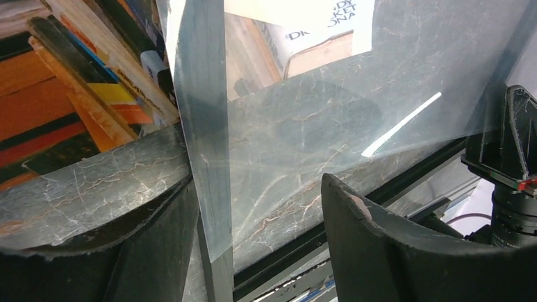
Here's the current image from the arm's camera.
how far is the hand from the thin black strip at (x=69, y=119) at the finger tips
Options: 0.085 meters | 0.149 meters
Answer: 0.085 meters
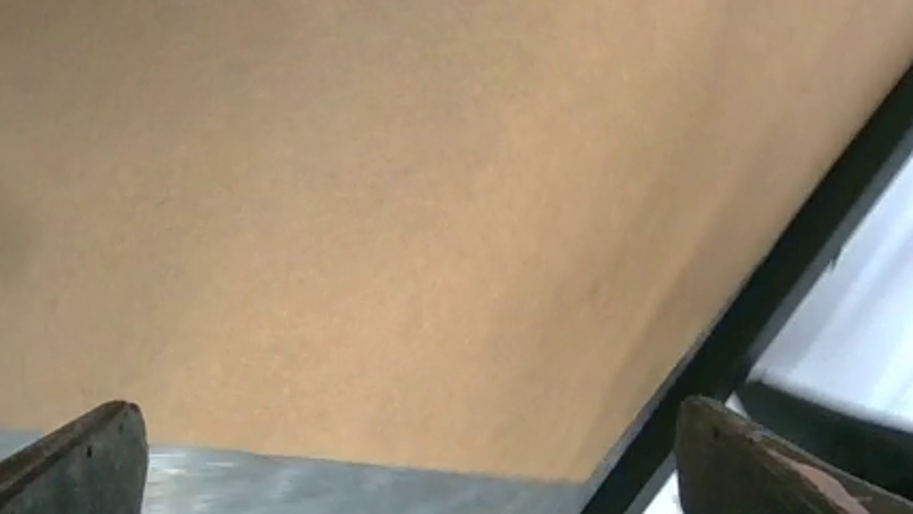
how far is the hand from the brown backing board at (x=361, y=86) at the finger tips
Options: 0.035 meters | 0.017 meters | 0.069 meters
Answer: 0.069 meters
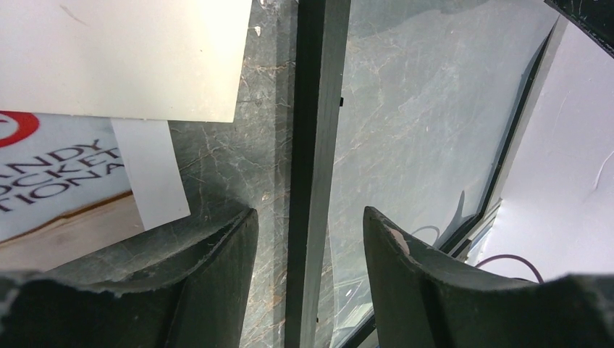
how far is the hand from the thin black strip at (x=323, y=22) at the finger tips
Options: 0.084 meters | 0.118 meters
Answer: 0.084 meters
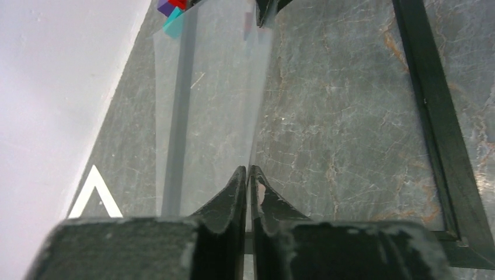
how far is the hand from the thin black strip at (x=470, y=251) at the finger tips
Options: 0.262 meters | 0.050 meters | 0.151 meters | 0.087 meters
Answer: 0.151 meters
